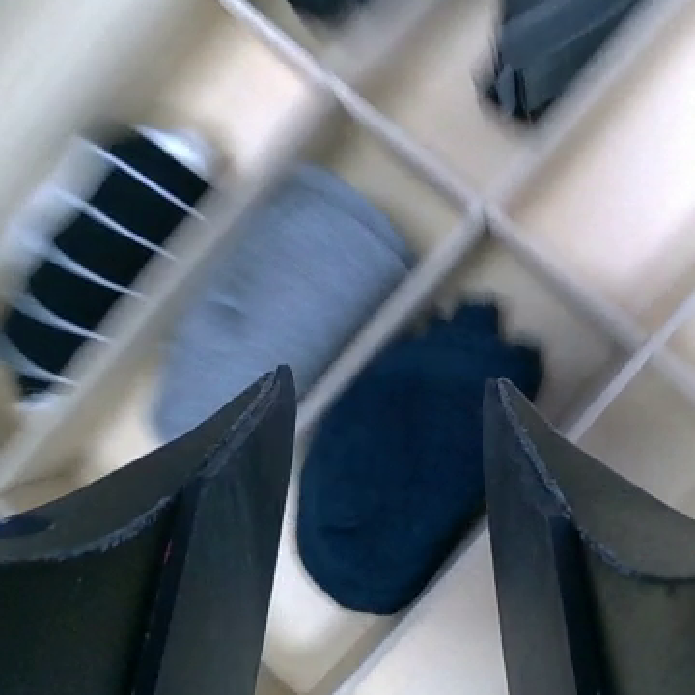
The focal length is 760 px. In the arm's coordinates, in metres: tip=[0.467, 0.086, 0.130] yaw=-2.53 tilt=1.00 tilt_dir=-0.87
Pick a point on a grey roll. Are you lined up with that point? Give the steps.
Grey roll: at (319, 255)
Where the gripper would land, going straight down: (427, 392)
Error right in the image ≈ -0.030 m
Error up in the image ≈ 0.038 m
Image right, in the arm's axes = (cos(yaw), sin(yaw)) = (cos(-2.53), sin(-2.53)) = (-0.819, -0.574)
Image up, in the arm's axes = (-sin(yaw), cos(yaw)) = (0.574, -0.819)
Move = error right × image right + error up × image up = -0.030 × (-0.819, -0.574) + 0.038 × (0.574, -0.819) = (0.046, -0.014) m
Goal = tip + move = (0.467, 0.086) + (0.046, -0.014) = (0.513, 0.072) m
Distance to move = √(0.046² + (-0.014)²) = 0.048 m
Lined up (within 0.02 m)? 0.048 ≥ 0.02, so no
